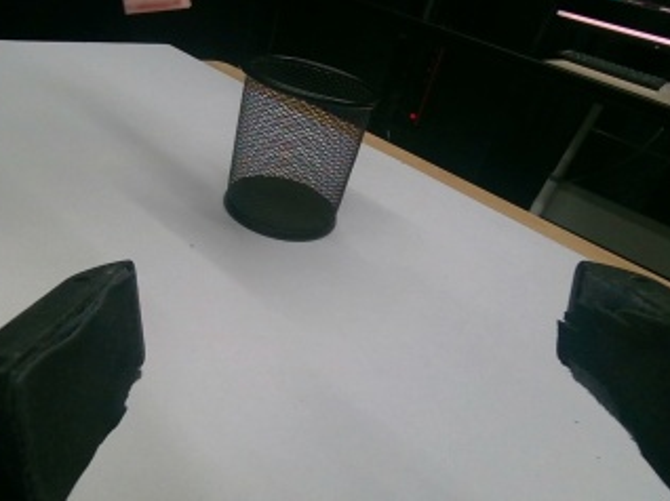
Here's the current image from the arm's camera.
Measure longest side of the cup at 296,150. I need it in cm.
Approximately 12.7 centimeters.

